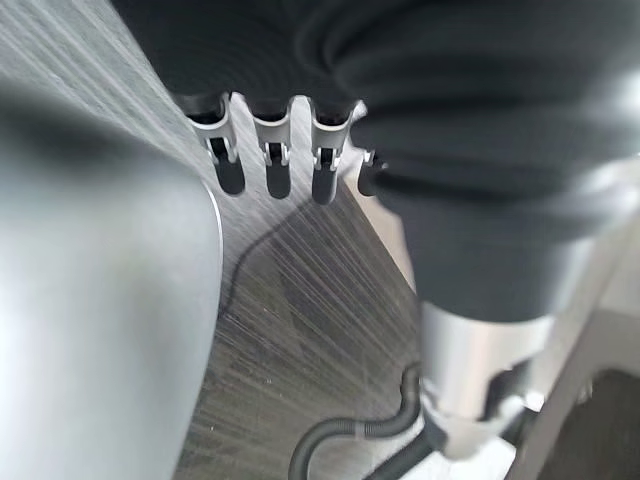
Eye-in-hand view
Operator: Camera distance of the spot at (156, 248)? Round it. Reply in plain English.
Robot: 19 cm from the camera.
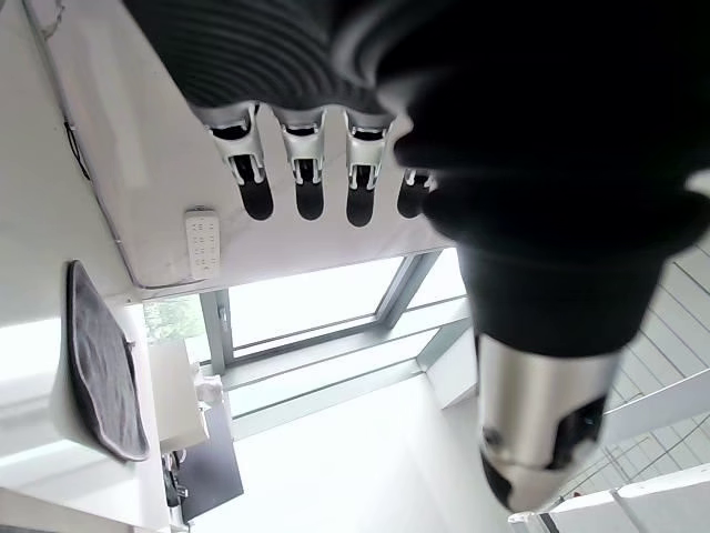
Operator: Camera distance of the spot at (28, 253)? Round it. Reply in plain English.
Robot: 30 cm from the camera.
